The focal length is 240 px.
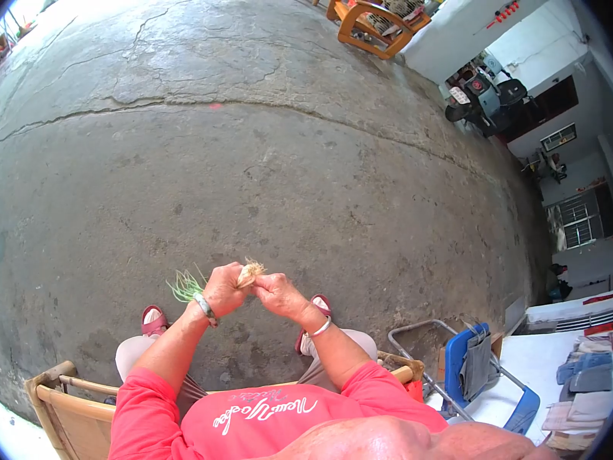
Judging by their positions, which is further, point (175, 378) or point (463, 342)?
point (463, 342)

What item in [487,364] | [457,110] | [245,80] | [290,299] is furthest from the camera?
[457,110]

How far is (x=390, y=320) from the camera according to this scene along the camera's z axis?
1.048 meters

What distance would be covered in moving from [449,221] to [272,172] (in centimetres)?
122.5

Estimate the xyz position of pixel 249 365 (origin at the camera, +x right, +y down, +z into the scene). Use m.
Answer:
(-0.210, 0.509, 0.765)

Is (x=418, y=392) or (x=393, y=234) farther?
(x=393, y=234)

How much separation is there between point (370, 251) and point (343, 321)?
34.8 cm

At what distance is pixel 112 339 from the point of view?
57.2cm

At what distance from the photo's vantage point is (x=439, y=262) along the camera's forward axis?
127.8cm

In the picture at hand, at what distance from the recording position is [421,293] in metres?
1.155

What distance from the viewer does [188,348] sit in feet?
1.030

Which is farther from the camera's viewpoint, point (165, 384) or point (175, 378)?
point (175, 378)

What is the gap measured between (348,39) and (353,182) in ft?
5.160

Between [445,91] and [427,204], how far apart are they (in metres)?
2.212

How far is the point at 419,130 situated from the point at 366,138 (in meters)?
0.691

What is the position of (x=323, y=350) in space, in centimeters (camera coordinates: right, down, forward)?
(3.4, 22.3, 39.9)

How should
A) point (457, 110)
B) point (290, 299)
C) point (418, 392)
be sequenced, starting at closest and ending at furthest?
point (290, 299)
point (418, 392)
point (457, 110)

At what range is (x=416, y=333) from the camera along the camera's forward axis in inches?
43.45

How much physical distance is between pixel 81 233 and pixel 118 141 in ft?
1.421

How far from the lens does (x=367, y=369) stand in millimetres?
373

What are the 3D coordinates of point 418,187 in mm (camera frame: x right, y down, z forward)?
(702, -267, 1356)

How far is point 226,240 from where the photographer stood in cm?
84.6

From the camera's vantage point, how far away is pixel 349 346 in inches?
15.73
